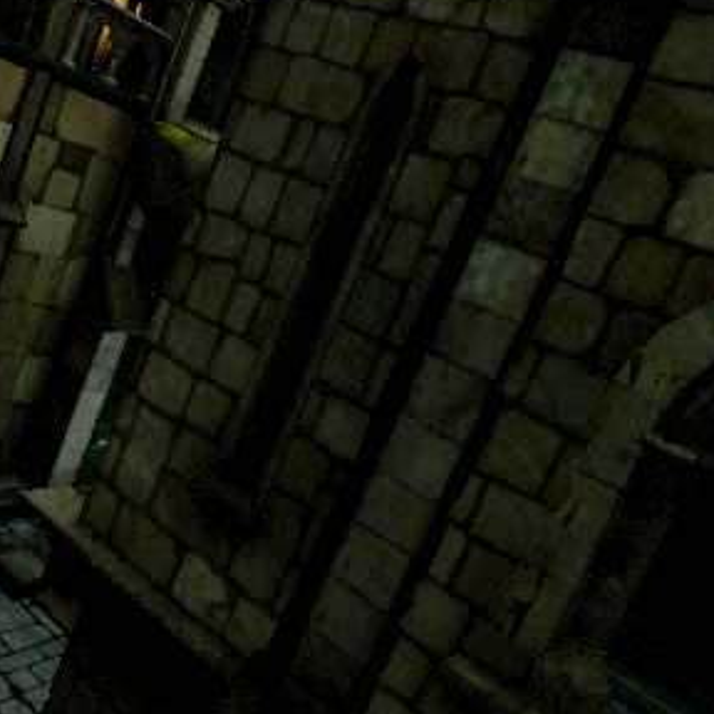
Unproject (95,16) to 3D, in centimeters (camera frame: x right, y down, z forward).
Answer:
(-459, -599, 1308)

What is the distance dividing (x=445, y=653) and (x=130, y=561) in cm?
205

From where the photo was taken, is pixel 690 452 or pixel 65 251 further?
pixel 65 251

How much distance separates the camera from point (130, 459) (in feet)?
15.7

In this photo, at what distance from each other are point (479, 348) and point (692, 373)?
85cm

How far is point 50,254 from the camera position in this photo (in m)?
14.5

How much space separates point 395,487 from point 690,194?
1.78 metres

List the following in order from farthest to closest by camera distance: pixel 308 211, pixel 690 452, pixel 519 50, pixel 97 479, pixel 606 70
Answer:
pixel 97 479 → pixel 308 211 → pixel 519 50 → pixel 606 70 → pixel 690 452

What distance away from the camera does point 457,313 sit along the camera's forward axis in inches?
150

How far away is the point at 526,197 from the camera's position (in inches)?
145

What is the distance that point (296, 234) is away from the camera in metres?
4.32

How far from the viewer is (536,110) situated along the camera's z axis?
368cm

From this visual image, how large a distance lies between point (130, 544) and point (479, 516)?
2.23 m

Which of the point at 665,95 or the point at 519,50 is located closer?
the point at 665,95

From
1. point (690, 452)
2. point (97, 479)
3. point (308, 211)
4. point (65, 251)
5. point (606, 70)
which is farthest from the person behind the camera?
point (65, 251)

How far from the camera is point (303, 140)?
170 inches

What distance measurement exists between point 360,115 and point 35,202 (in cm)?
1134

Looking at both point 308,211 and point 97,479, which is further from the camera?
point 97,479

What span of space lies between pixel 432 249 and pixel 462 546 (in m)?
1.40

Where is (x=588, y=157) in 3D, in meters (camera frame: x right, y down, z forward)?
(0.97, -0.87, 3.58)

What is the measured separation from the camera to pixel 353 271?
4149 mm

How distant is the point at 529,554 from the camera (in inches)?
141

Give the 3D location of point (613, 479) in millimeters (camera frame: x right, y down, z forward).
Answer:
(1007, 487, 3456)
